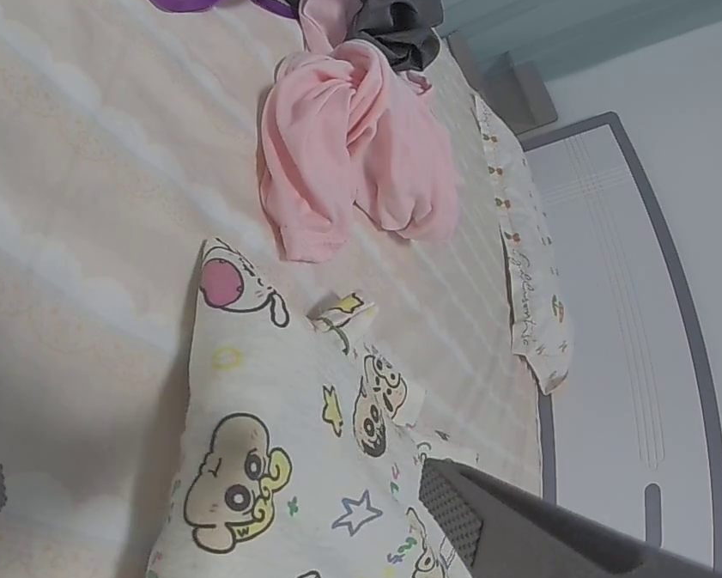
3D dist pixel [515, 340] to pixel [423, 198]: 25.4 inches
more distant: pixel [543, 0] or pixel [257, 89]: pixel [543, 0]
foreground pick, pixel [48, 550] vs pixel [515, 340]: pixel [48, 550]
